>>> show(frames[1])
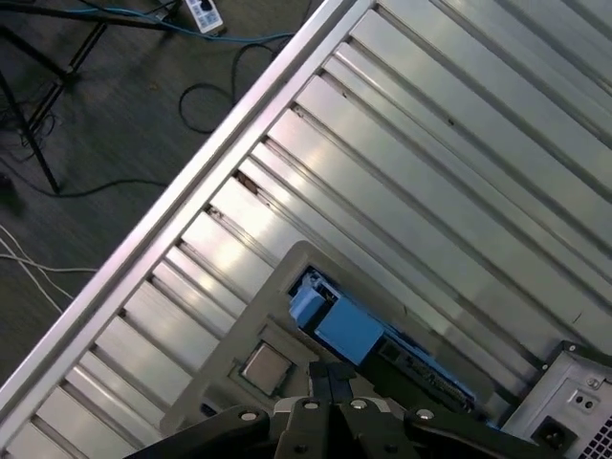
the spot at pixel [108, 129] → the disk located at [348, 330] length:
124 centimeters.
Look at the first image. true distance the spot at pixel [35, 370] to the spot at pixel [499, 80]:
49 centimeters.
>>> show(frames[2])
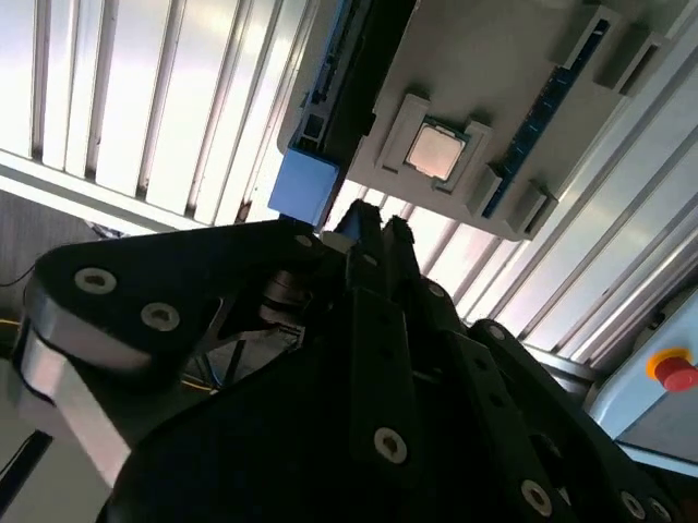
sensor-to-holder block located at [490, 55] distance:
28 centimeters.
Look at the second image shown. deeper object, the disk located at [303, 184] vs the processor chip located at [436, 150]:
The processor chip.
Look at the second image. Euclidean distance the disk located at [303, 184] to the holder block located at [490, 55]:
19 centimeters.
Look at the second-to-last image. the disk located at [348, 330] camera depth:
18 centimeters.
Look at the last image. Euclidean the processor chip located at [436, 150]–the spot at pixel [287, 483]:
27 centimeters.
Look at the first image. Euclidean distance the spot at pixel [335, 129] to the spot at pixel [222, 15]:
108 centimeters.
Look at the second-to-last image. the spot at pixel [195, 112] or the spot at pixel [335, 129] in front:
The spot at pixel [335, 129].
